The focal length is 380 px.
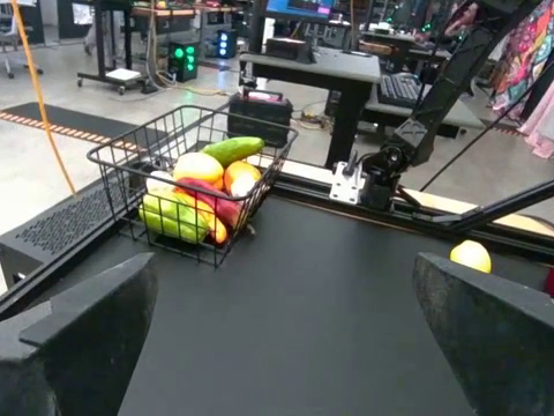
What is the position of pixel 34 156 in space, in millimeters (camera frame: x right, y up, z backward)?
(-1694, 359, -2492)

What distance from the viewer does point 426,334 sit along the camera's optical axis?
0.454 m

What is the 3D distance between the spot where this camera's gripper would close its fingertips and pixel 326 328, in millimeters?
349

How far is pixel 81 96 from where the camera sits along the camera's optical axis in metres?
3.763

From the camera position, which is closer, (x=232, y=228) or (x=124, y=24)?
(x=232, y=228)

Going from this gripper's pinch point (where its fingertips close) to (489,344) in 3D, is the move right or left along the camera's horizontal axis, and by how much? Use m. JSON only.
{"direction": "right", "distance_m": 0.042}

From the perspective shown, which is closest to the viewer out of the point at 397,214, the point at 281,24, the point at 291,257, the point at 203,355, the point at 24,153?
the point at 203,355

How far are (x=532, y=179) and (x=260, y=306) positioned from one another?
4.003 m

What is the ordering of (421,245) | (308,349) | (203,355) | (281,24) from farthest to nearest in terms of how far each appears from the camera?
(281,24) > (421,245) > (308,349) > (203,355)

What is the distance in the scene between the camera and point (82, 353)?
0.220 ft

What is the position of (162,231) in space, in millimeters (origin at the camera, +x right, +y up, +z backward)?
(-161, -33, -514)

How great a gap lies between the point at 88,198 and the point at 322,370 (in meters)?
0.973

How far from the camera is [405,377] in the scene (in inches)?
15.55

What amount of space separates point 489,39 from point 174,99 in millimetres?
3990

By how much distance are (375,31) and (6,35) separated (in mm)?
3949

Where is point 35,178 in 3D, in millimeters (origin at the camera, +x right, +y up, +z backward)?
(-1514, 185, -2237)

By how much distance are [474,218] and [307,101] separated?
403.3cm

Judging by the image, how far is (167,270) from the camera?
0.477 m

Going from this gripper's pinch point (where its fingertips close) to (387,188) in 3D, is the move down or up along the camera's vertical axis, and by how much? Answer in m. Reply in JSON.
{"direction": "up", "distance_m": 0.053}

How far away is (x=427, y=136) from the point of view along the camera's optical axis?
59.5cm

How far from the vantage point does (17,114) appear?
10.097 ft

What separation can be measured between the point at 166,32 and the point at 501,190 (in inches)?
164.76

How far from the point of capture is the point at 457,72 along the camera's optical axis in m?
0.542

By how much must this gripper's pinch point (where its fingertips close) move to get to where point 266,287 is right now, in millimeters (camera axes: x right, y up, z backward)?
(-17, -81, -371)

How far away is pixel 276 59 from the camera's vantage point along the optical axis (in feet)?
4.018

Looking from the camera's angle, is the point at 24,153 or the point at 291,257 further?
the point at 24,153

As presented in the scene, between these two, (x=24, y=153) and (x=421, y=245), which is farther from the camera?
(x=24, y=153)
